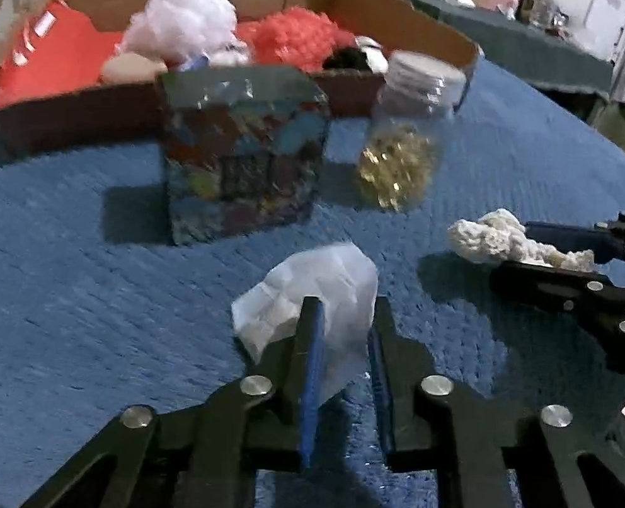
Of pixel <258, 413> and pixel <384, 237>, nearest the camera position is pixel <258, 413>.
In camera coordinates, pixel <395, 299> has a depth of 0.16 m.
Of pixel <234, 414> and pixel <247, 233>, the more remote from the camera is pixel <247, 233>.
The Euclidean distance from pixel <87, 182> to pixel <247, 233> measures 0.09 m.
